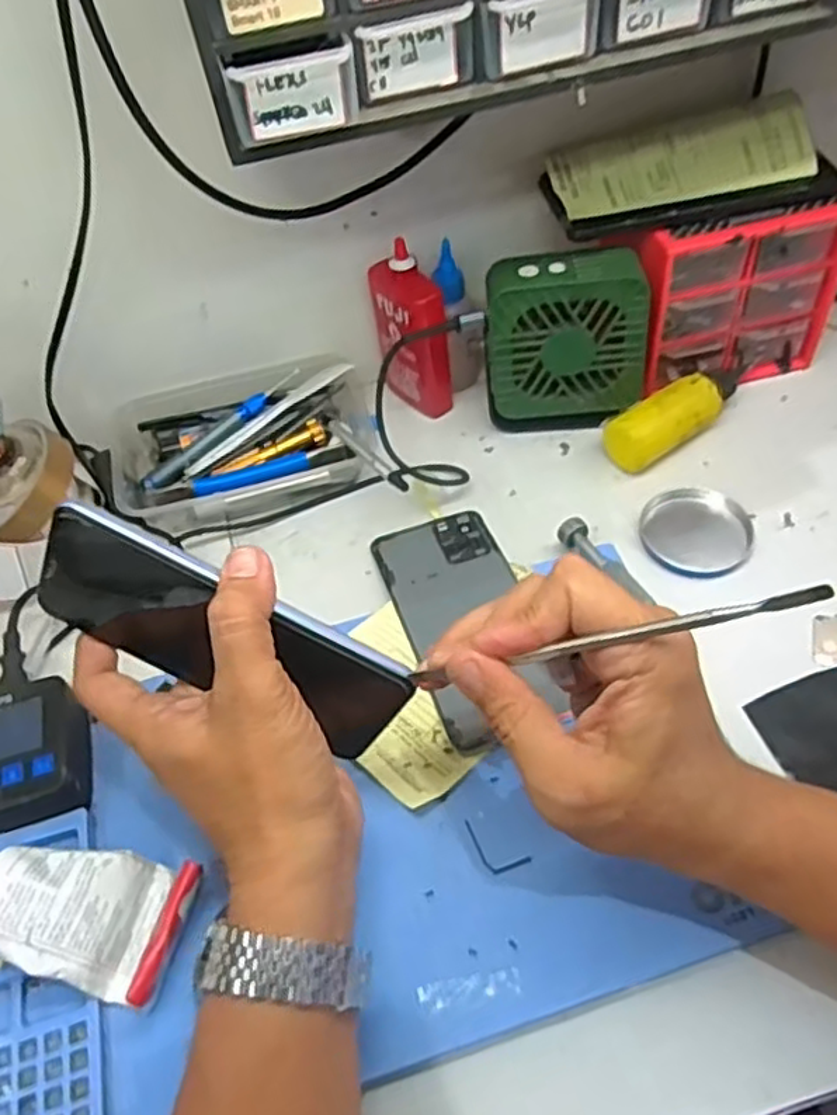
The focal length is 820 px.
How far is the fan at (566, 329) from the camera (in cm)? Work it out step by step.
Opposite edges: (566, 251), (566, 429)
Physical size ≈ 11.5 cm
Apparent size = 429 - 251 = 178 px
Depth = focal length × physical size / apparent size = 820 × 11.5 / 178 = 53.0 cm
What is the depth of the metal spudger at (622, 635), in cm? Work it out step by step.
Opposite edges: (414, 680), (833, 593)
Physical size ≈ 15.6 cm
Apparent size = √((833 - 414)² + (680 - 593)²) = 428 px
Depth = focal length × physical size / apparent size = 820 × 15.6 / 428 = 29.9 cm
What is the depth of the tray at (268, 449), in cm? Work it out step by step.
Opposite edges: (112, 478), (368, 414)
Physical size ≈ 17.8 cm
Apparent size = √((368 - 112)² + (478 - 414)²) = 264 px
Depth = focal length × physical size / apparent size = 820 × 17.8 / 264 = 55.3 cm
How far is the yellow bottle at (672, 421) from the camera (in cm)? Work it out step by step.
Opposite edges: (606, 455), (742, 372)
Physical size ≈ 10.5 cm
Apparent size = √((742 - 606)² + (455 - 372)²) = 159 px
Depth = focal length × physical size / apparent size = 820 × 10.5 / 159 = 54.2 cm
